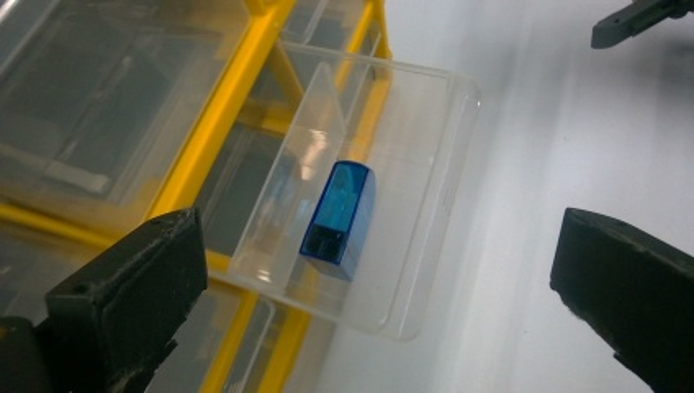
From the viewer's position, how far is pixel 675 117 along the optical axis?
32.8 cm

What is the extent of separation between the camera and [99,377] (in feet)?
0.179

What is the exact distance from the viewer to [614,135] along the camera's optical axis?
333 mm

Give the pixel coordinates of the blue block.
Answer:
[339, 218]

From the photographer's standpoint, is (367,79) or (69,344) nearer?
(69,344)

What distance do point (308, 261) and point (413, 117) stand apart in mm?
92

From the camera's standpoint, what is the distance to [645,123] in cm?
33.2

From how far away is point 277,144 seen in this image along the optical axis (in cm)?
25.6

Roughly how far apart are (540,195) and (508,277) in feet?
0.274

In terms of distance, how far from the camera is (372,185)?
19.4 cm

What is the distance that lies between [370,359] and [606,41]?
0.295m

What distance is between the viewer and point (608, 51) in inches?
14.35

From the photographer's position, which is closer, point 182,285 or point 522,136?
point 182,285

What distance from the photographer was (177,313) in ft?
0.247

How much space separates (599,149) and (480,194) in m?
0.118

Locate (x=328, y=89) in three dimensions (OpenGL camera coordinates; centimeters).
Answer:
(-1.0, 5.7, -18.8)

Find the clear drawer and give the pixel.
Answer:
(426, 164)

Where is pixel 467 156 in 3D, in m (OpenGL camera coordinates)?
(0.120, 0.041, -0.356)

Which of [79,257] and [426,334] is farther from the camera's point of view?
[426,334]
